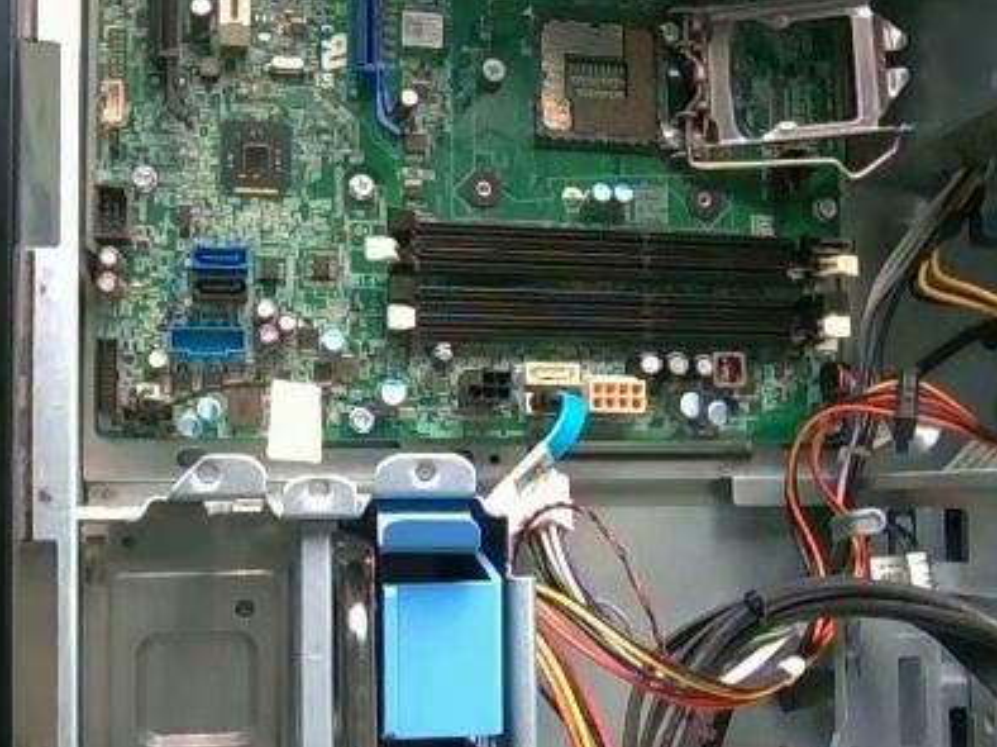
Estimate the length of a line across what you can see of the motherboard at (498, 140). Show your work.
Real size ~ 23.2 cm
Edge pixels: (94, 140), (828, 140)
Size in the image = 828 - 94 = 734 px
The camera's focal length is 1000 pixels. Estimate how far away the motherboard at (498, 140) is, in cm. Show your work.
Distance = focal length * real size / size in the image = 1000 * 23.2 / 734 = 31.6 cm
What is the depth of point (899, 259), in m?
0.34
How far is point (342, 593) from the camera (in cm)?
17.9
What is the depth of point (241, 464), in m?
0.17
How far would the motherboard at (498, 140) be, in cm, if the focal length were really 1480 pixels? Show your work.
Distance = focal length * real size / size in the image = 1480 * 23.2 / 734 = 46.8 cm
